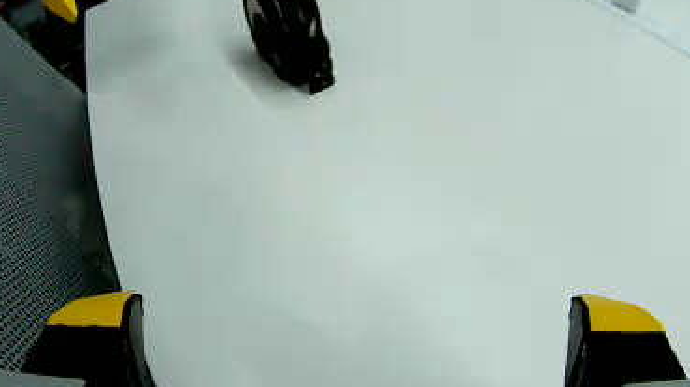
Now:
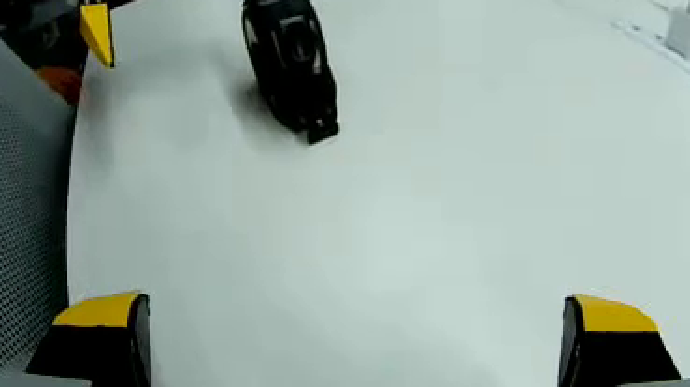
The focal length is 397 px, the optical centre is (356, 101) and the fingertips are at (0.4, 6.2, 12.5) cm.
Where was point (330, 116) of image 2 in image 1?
[326, 70]
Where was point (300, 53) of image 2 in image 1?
[300, 17]
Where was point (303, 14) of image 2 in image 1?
out of view
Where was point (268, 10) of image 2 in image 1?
out of view
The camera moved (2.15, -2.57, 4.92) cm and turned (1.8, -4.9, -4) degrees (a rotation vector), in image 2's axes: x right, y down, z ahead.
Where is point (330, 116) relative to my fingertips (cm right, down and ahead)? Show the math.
In image 1: (326, 70)
Lens distortion: small
With the camera's turn undone = (326, 70) rotated by (-1.8, 4.9, 4) degrees = (362, 82)
Parallax in y = 82 - 116 = -34 px
Pixels from centre = 82 - 101 = -19 px
Depth = (focal length * move down - pixels from centre * move ahead) / parallax = (397 * (-2.57) - (-19) * 4.92) / (-34) = (-1020.29 - (-93.48)) / (-34) = -926.81 / (-34) = 27.3 cm
Right of the camera = (x - centre x) * depth / focal length = (330 - 356) * 27.3 / 397 = -1.8 cm
Down from the camera = (y - centre y) * depth / focal length = (116 - 101) * 27.3 / 397 = 1.0 cm
From the fingertips = (right, down, depth) - fingertips = (-1.8, 1.0, 27.3) - (0.4, 6.2, 12.5) = (-2.2, -5.2, 14.8) cm
Would the fingertips close on that exact spot? no
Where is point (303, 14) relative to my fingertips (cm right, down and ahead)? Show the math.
In image 1: out of view, so can't triangulate
Depth: about 25.6 cm
Right of the camera: about -3.5 cm
Down from the camera: about -5.8 cm
From the fingertips = (right, down, depth) - fingertips = (-3.5, -5.8, 25.6) - (0.4, 6.2, 12.5) = (-3.9, -12.0, 13.1) cm
Would the fingertips close on that exact spot? no
